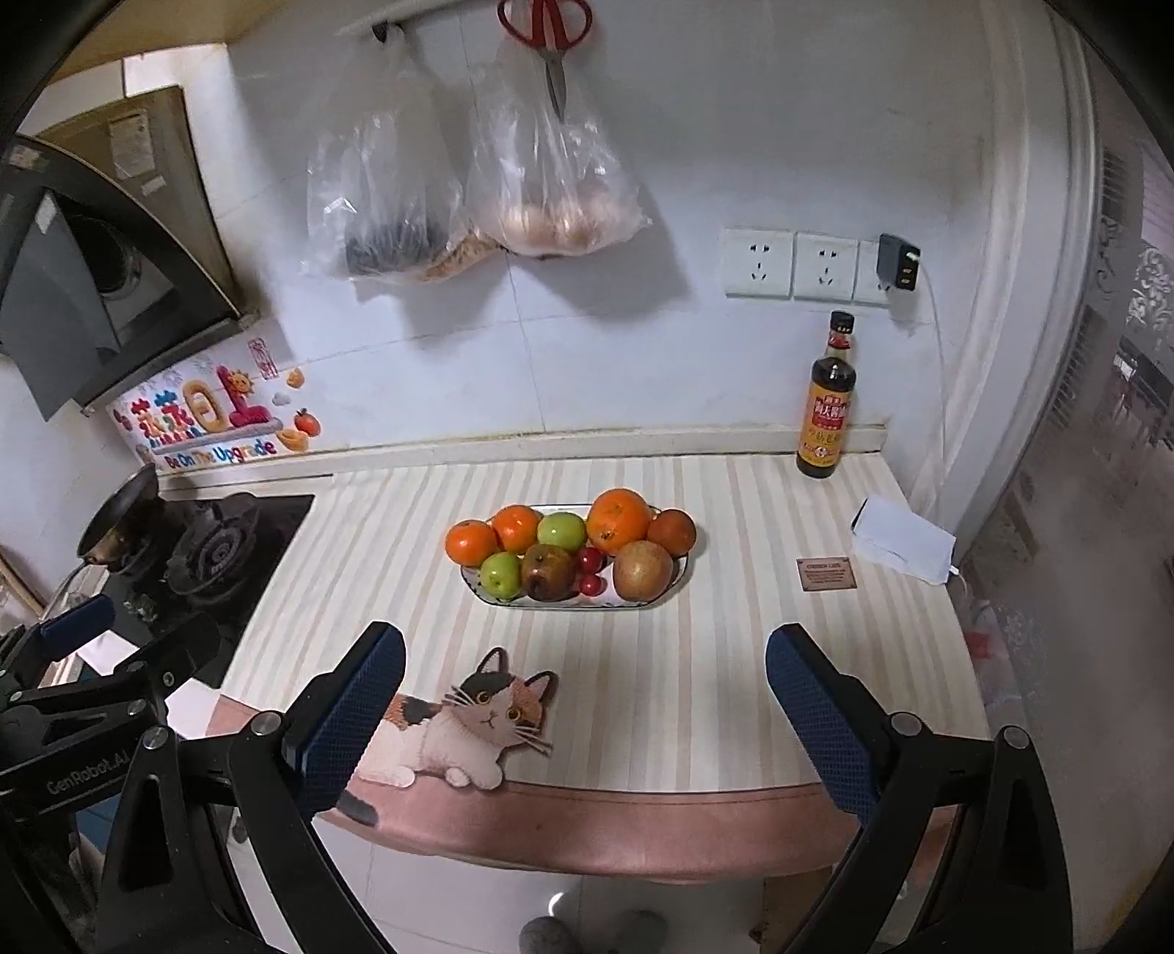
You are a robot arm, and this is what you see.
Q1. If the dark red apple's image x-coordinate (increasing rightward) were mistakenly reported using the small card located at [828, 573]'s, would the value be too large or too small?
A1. too large

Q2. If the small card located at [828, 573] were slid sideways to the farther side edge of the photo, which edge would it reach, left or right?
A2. left

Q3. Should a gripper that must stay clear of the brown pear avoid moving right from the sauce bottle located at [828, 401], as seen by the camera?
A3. no

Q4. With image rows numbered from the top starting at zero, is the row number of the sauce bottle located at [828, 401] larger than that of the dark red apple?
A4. no

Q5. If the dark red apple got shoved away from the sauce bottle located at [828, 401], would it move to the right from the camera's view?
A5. no

